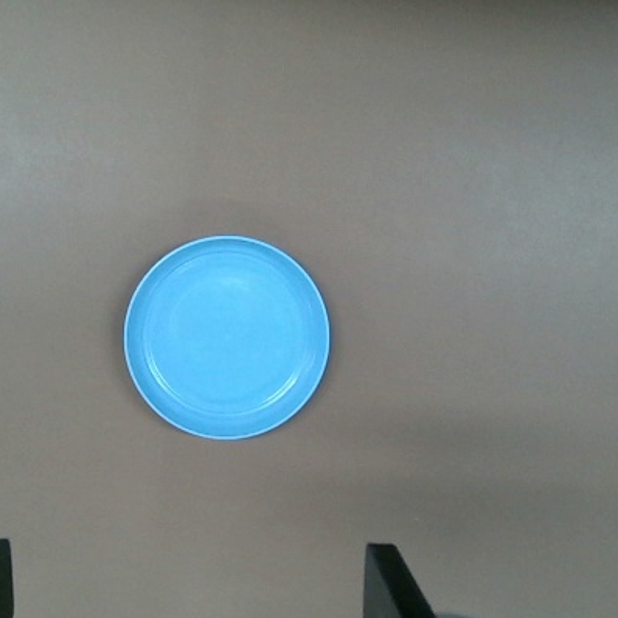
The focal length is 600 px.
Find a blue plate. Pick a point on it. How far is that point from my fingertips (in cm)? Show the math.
Where the fingertips would meet: pixel (194, 556), depth: about 16.4 cm
Blue plate: pixel (227, 326), depth: about 59.8 cm
Ahead = object depth - fingertip depth = 59.8 - 16.4 = 43.4 cm
Right of the fingertips: about 0.5 cm
Down from the fingertips: about -7.1 cm
Straight-line distance = sqrt(ahead^2 + right^2 + down^2) = sqrt(43.4^2 + 0.5^2 + (-7.1)^2) = 44.0 cm
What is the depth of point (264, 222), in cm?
59.3
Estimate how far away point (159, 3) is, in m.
0.566
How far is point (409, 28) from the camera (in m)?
0.573
